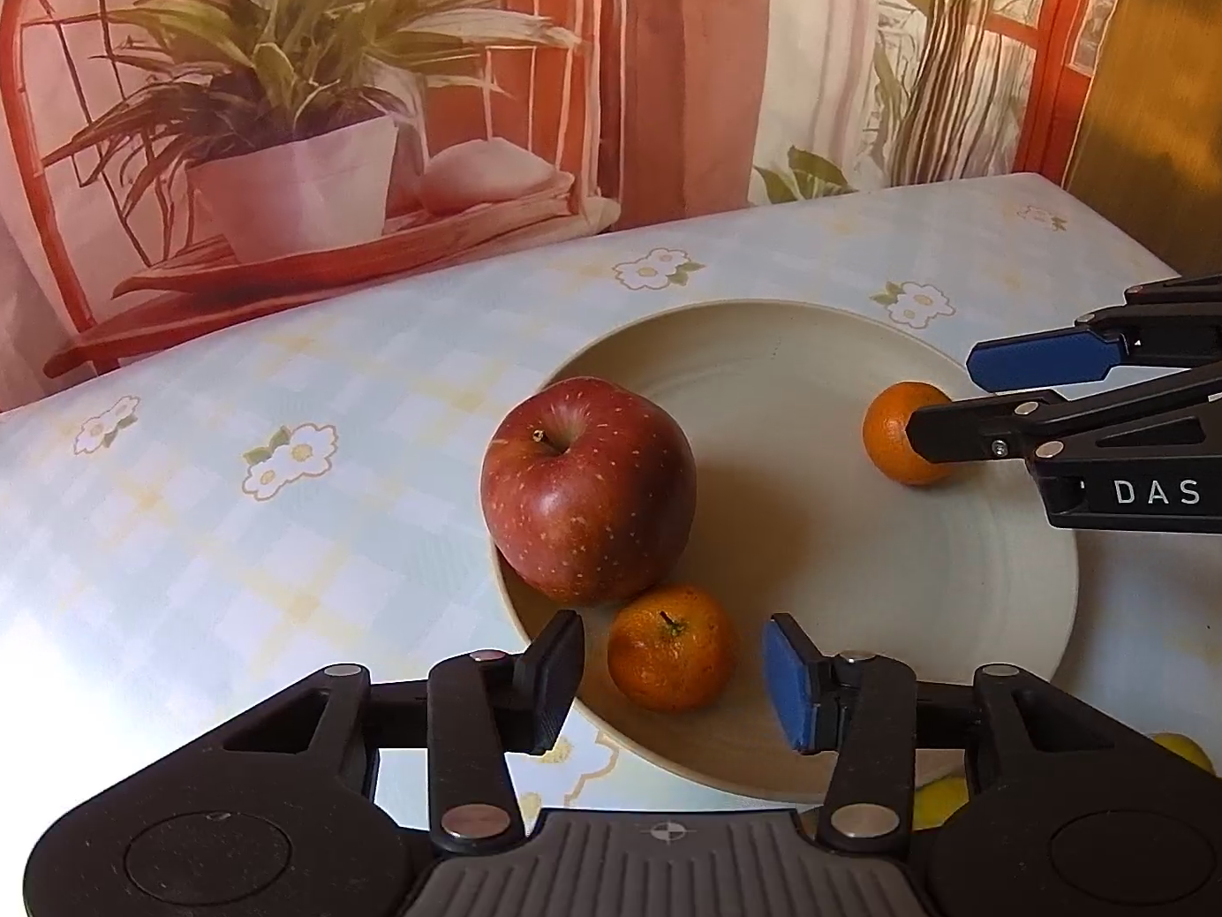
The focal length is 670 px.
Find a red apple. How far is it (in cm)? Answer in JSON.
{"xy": [586, 473], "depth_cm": 16.3}
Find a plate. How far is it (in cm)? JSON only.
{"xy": [954, 576], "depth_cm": 21.2}
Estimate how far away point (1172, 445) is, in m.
0.11
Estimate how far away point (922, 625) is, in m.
0.20
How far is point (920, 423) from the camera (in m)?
0.20
